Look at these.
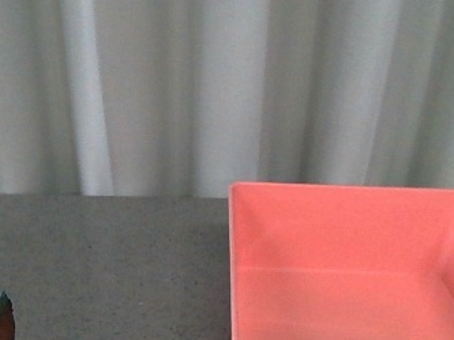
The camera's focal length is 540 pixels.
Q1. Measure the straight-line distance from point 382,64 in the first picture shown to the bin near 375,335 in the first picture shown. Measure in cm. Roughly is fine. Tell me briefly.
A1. Estimated: 31 centimeters.

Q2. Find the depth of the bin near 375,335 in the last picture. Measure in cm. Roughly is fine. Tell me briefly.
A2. 51 centimeters.

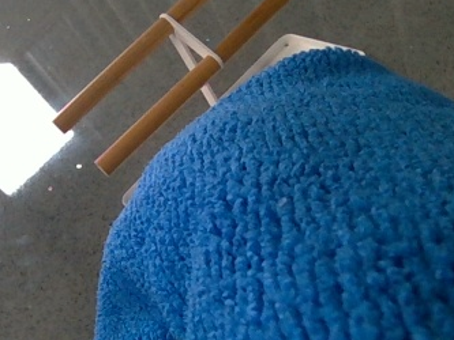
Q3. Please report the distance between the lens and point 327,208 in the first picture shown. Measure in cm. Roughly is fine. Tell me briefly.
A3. Looks like 57 centimeters.

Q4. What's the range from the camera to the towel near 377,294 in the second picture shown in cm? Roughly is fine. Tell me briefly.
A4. Looks like 6 centimeters.

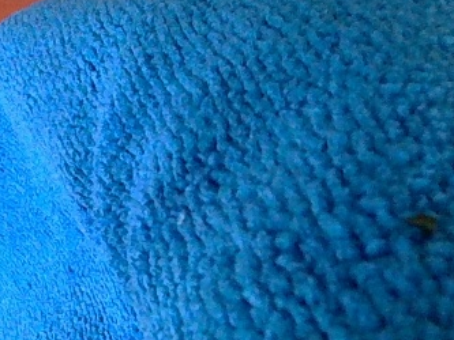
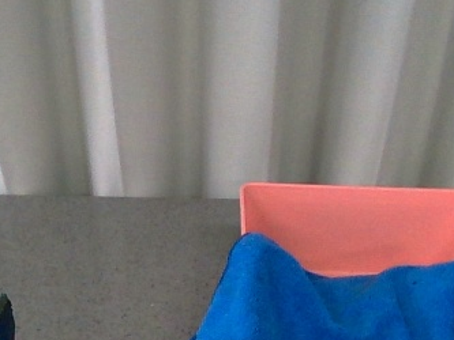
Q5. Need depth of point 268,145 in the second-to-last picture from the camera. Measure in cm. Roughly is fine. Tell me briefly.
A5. Depth: 7 centimeters.

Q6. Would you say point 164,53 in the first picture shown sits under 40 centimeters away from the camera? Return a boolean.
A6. False

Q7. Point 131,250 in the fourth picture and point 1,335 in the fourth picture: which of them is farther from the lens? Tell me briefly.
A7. Point 131,250 in the fourth picture, I'd say.

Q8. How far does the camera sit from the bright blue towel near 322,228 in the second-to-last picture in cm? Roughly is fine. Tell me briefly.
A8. It's roughly 7 centimeters from the lens.

